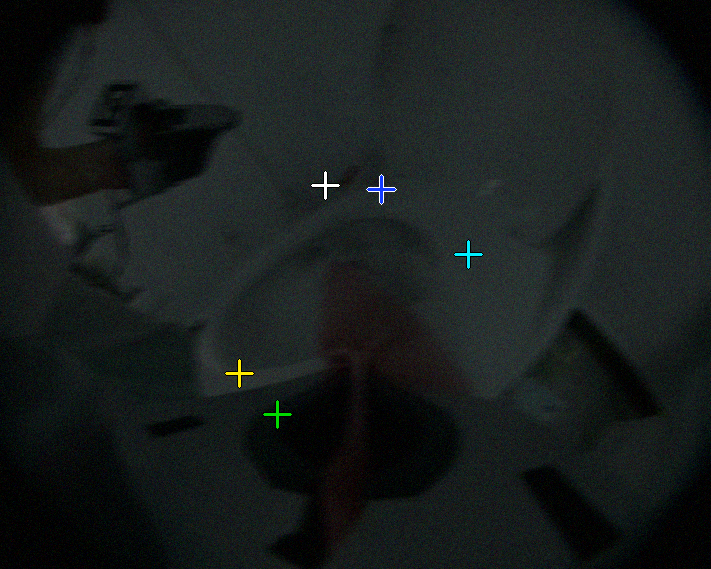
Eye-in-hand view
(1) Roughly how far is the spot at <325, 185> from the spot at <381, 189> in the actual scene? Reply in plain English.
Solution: The spot at <325, 185> and the spot at <381, 189> are 57.9 centimeters apart.
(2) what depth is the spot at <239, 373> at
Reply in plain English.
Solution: The estimated depth of the spot at <239, 373> from the camera is 14.3 centimeters.
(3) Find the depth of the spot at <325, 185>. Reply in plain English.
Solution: The spot at <325, 185> has a depth from the camera of 75.6 centimeters.
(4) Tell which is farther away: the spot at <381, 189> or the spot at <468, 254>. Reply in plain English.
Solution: Looking at the spot at <381, 189> and the spot at <468, 254>, the one further back is the spot at <381, 189>.
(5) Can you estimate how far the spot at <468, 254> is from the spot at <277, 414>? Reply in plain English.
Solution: The real-world distance between the spot at <277, 414> and the spot at <468, 254> is approximately 18.3 centimeters.
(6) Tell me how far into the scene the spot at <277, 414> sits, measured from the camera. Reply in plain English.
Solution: In this image, the depth of the spot at <277, 414> is roughly 5.2 centimeters.
